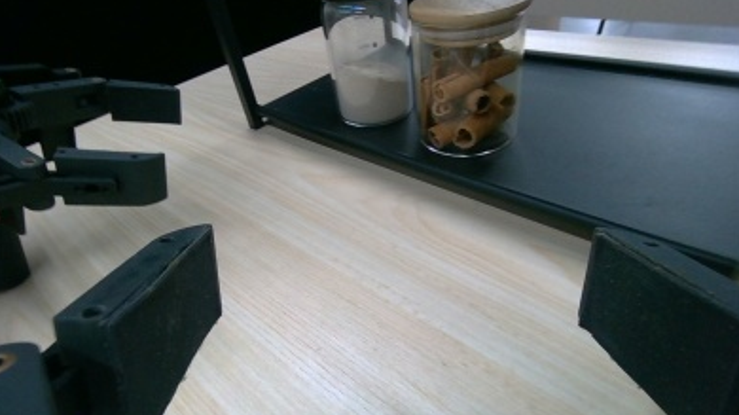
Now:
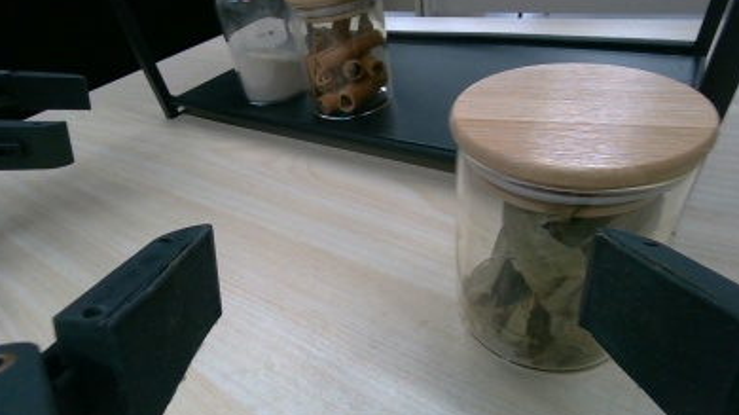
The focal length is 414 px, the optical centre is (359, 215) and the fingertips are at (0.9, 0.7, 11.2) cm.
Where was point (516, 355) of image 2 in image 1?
out of view
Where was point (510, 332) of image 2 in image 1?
out of view
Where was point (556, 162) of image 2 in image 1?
out of view
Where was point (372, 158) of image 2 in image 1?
[497, 211]
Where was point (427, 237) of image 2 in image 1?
[554, 322]
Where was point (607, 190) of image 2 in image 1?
out of view
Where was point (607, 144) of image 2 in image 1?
out of view
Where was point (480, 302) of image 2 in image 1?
out of view
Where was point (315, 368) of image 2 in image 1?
out of view
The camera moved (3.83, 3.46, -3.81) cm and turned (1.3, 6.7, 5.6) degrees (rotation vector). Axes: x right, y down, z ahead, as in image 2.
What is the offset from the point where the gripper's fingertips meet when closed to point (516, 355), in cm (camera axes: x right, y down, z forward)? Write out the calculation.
Match in image 1: out of view, so can't triangulate
Depth ≈ 14.5 cm
Right of the camera = (x - centre x) · depth / focal length = (516 - 359) · 14.5 / 414 = 5.5 cm
Down from the camera = (y - centre y) · depth / focal length = (355 - 215) · 14.5 / 414 = 4.9 cm
Offset = (right, down, depth) - fingertips = (5.5, 4.9, 14.5) - (0.9, 0.7, 11.2) = (4.6, 4.2, 3.3) cm
Between the fingers? no
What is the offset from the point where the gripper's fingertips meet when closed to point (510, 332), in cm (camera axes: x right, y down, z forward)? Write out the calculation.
Match in image 1: out of view, so can't triangulate
Depth ≈ 13.9 cm
Right of the camera = (x - centre x) · depth / focal length = (510 - 359) · 13.9 / 414 = 5.1 cm
Down from the camera = (y - centre y) · depth / focal length = (332 - 215) · 13.9 / 414 = 3.9 cm
Offset = (right, down, depth) - fingertips = (5.1, 3.9, 13.9) - (0.9, 0.7, 11.2) = (4.2, 3.2, 2.7) cm
Between the fingers? no
